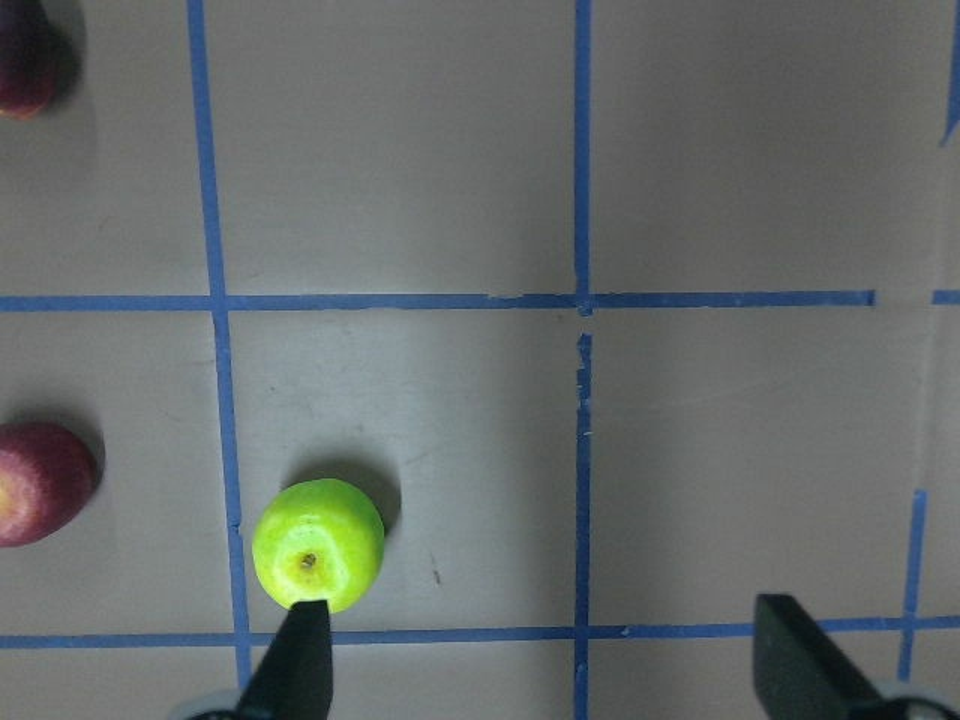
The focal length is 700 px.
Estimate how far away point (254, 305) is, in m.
0.457
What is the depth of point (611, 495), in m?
0.485
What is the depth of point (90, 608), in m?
0.487
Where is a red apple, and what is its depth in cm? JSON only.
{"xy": [48, 468], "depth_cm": 42.7}
